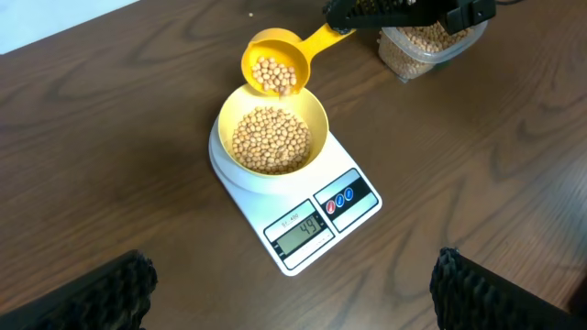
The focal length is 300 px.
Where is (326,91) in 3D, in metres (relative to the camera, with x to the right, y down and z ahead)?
(0.045, -0.112, 0.449)

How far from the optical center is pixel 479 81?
1.616ft

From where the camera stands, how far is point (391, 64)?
463 millimetres

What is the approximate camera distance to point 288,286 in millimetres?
339

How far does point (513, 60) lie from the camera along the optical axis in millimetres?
522

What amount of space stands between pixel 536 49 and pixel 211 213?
0.632m

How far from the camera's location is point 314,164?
37.2 cm

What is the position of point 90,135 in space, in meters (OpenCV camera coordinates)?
(-0.266, -0.039, 0.382)

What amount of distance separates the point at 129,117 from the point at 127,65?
0.089m

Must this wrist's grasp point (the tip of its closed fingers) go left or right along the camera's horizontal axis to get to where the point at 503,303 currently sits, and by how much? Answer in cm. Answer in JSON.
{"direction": "right", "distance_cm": 5.0}

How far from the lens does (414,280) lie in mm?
358

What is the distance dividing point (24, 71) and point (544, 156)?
2.505ft

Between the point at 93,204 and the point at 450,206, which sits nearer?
the point at 93,204

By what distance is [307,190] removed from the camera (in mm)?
362

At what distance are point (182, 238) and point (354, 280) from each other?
20.7cm

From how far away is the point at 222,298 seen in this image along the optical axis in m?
0.327

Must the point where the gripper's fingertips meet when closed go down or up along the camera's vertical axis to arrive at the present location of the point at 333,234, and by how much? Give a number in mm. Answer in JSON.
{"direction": "down", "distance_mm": 48}

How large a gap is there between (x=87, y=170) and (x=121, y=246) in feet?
0.351

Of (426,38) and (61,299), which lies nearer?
(61,299)

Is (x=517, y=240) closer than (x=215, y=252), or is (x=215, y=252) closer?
(x=215, y=252)

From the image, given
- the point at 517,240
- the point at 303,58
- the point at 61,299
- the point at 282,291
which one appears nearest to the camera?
the point at 61,299

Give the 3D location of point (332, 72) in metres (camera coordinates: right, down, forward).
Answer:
(0.057, -0.144, 0.464)

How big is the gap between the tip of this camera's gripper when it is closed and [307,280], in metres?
0.269

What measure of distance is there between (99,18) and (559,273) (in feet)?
2.445

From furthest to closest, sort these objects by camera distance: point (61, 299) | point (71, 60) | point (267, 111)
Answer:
point (71, 60) > point (267, 111) > point (61, 299)

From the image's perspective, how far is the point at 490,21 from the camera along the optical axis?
555 mm

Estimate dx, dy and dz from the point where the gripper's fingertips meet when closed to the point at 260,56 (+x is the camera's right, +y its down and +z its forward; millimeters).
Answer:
(-33, -135, 182)
